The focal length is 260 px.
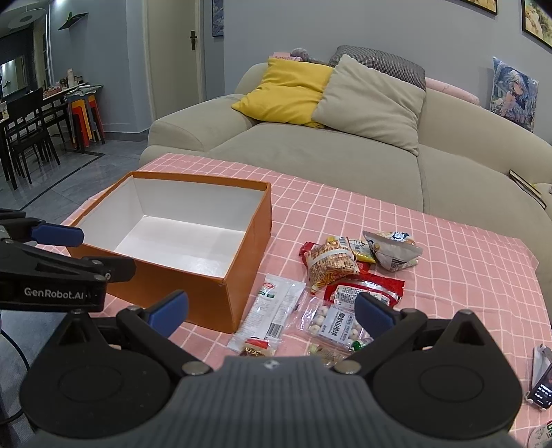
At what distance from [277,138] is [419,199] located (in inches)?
20.55

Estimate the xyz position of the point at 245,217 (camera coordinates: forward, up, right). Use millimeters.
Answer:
(466, 28, -50)

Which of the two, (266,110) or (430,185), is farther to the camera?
(266,110)

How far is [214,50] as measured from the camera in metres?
2.291

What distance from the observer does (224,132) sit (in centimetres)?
95.1

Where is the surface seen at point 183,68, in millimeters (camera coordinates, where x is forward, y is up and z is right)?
(2269, 1783, -969)

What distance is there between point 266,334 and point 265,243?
167 millimetres

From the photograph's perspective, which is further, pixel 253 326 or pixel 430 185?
pixel 430 185

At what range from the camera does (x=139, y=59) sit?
1.693m

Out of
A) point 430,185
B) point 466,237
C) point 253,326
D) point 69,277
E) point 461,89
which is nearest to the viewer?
point 69,277

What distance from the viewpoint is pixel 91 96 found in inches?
70.42

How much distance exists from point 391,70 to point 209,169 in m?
0.971

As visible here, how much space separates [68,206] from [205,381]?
1.823m

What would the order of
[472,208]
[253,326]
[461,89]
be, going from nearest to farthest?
[253,326] < [472,208] < [461,89]

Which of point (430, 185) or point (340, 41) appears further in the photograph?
point (340, 41)

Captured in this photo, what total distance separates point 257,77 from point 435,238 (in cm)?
120.6

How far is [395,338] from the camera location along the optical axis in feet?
0.227

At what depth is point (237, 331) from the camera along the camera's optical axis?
32.9 centimetres

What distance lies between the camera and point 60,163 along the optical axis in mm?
1877

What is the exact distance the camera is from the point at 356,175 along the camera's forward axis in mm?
701

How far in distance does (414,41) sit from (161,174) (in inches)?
55.06

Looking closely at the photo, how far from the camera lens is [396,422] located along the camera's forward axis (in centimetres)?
3.6

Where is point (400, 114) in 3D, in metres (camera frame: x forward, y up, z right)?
(0.888, 0.483, 0.520)
